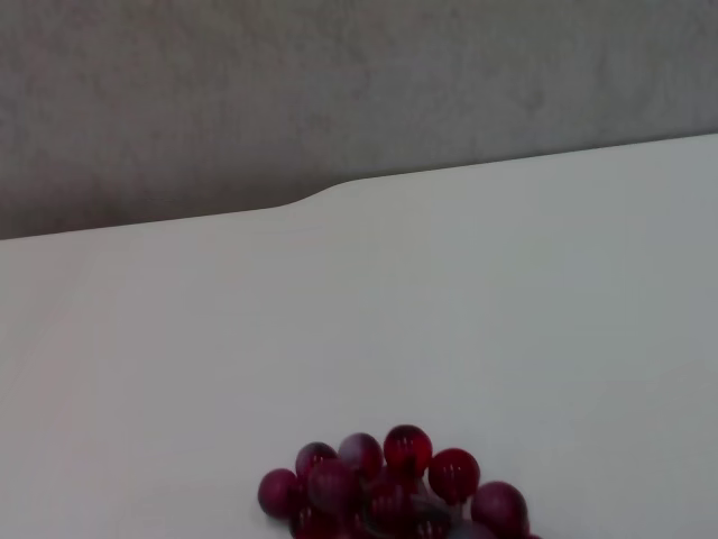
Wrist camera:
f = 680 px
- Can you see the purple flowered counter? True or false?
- False
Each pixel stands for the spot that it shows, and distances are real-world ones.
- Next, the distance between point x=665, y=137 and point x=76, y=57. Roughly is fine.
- 16 inches
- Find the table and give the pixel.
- x=449, y=292
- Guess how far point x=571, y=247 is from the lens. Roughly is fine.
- 16 inches
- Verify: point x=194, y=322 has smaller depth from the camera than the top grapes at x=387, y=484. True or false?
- False
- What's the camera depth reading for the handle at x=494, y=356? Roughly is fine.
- Not visible
